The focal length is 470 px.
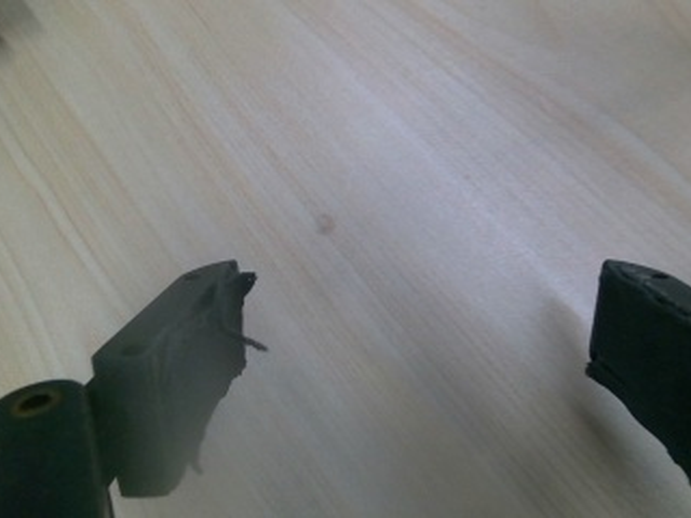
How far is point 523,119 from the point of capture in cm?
13.3

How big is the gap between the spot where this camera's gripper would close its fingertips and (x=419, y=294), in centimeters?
1.9

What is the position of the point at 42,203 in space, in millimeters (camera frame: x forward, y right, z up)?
(170, -106, 19)

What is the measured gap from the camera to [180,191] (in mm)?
157

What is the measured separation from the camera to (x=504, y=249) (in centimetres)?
12.6

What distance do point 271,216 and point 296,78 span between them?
0.048m

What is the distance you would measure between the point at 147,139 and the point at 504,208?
0.121 meters

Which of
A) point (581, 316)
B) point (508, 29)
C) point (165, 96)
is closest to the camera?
point (581, 316)

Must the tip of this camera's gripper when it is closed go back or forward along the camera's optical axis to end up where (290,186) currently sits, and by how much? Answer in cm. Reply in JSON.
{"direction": "forward", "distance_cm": 3.5}

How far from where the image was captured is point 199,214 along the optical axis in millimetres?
153

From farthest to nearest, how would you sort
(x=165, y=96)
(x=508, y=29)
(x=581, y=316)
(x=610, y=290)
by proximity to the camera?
(x=165, y=96) → (x=508, y=29) → (x=581, y=316) → (x=610, y=290)

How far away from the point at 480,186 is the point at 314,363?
0.225 ft

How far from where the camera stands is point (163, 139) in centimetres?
16.3

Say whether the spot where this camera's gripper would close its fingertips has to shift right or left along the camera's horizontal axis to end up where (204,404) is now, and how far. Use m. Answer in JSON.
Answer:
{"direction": "left", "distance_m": 0.040}

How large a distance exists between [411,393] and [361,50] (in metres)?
0.108

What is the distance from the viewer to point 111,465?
69 millimetres

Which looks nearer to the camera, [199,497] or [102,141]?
[199,497]

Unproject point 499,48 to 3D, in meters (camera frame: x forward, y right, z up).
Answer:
(0.140, 0.047, 0.064)

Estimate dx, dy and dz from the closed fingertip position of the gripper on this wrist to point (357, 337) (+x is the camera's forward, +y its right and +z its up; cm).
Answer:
(1.9, -1.2, -1.6)

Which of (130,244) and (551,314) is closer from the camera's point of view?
(551,314)

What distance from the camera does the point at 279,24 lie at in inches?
6.38

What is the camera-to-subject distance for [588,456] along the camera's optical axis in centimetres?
11.0

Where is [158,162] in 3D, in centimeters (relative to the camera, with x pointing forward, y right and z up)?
(16.2, -6.2, 3.2)

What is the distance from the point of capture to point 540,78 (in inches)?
5.28

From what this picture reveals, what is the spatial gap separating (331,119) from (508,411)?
10.0 cm

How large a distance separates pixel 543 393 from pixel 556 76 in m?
0.090
